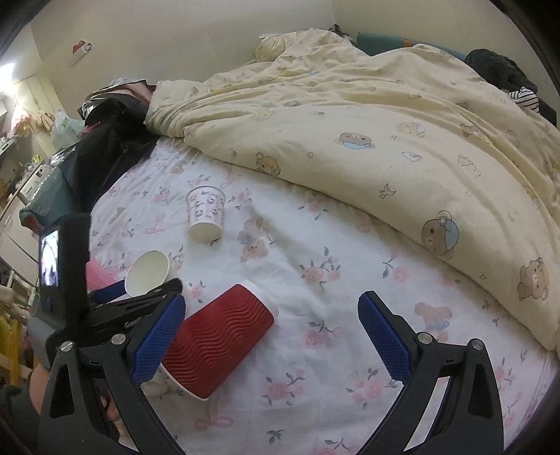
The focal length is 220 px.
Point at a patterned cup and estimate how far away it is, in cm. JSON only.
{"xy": [205, 200], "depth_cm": 32.5}
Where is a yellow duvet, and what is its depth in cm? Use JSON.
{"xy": [403, 134], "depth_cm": 27.8}
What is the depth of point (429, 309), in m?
0.18
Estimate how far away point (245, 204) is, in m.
0.36
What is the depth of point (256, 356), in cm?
21.9
